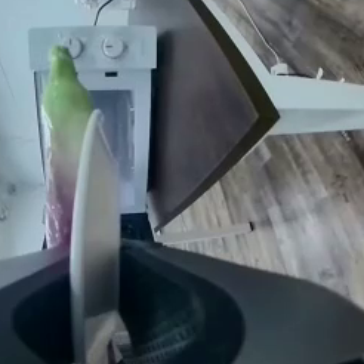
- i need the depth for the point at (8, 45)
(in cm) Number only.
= 159.1
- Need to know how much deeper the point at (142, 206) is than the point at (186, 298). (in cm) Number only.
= 45.8
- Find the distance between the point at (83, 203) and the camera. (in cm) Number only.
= 8.6
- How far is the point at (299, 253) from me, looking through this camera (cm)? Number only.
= 110.1
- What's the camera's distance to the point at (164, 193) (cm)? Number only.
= 44.6
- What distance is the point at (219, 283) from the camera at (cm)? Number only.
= 8.0
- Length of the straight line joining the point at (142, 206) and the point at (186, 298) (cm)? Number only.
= 46.8
